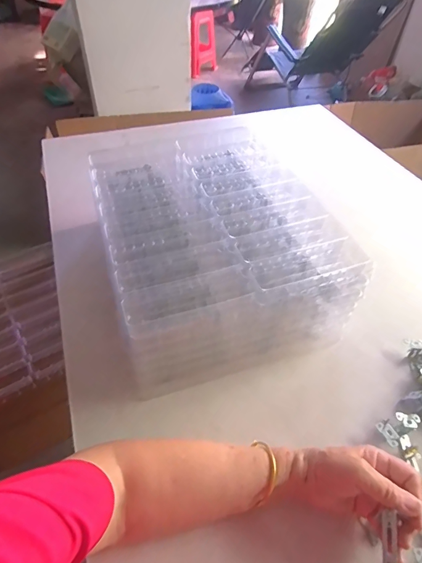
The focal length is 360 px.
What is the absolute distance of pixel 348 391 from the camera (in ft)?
1.776

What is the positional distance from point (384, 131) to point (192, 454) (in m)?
2.616

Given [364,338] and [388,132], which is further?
[388,132]

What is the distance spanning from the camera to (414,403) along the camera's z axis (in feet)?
1.710

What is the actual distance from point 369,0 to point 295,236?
2.478 m

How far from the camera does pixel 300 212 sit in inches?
23.45

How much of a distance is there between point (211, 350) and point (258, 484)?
0.544 ft

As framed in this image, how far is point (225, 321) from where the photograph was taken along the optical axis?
0.467 meters

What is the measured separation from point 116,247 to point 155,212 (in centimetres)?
10.0

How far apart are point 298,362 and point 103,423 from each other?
304 millimetres

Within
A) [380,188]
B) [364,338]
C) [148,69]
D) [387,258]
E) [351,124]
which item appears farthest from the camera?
[351,124]

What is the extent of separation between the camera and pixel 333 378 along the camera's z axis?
55.5cm

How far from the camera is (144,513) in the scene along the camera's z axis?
1.222ft

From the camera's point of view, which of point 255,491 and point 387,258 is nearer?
point 255,491

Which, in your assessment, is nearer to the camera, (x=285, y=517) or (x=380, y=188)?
(x=285, y=517)

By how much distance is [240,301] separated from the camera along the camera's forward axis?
1.503 ft

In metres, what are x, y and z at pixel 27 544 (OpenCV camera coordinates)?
(-0.124, 0.178, 0.244)

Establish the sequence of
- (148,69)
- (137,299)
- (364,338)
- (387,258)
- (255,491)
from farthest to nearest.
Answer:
(148,69) > (387,258) > (364,338) > (137,299) > (255,491)

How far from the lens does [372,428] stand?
0.497 metres

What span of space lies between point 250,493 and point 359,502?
135 millimetres

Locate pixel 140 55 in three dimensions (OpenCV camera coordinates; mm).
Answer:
(-381, -1231, 1958)

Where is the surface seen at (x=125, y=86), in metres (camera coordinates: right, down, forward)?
(-0.488, -1.112, 2.056)

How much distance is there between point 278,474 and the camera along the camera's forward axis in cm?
40.4
